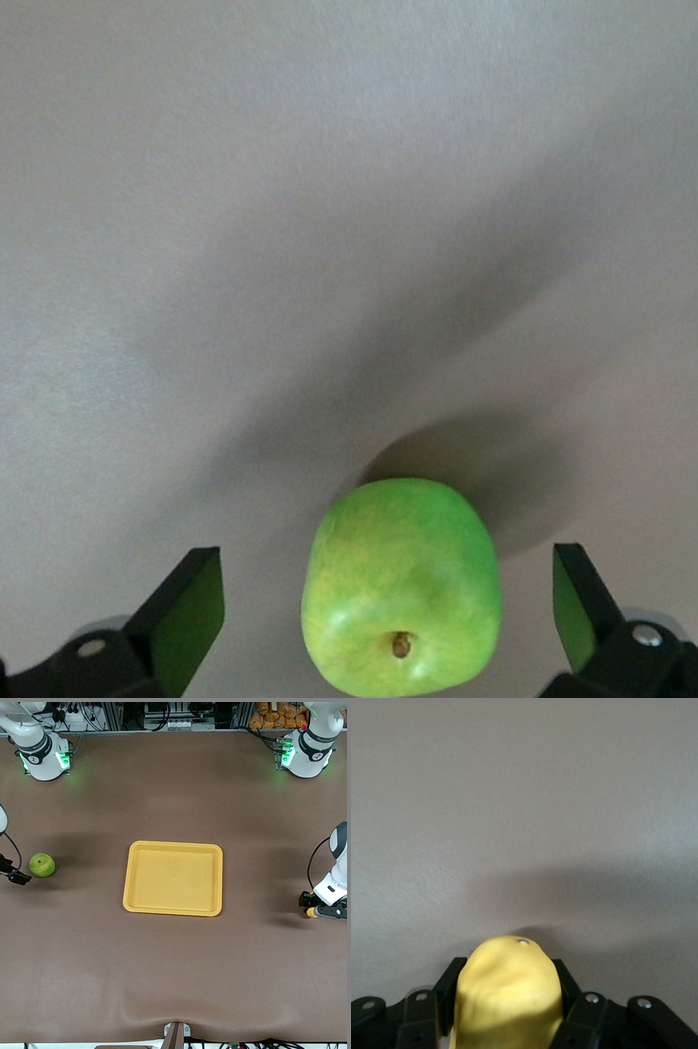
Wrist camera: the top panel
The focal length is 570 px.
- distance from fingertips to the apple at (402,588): 40 millimeters.
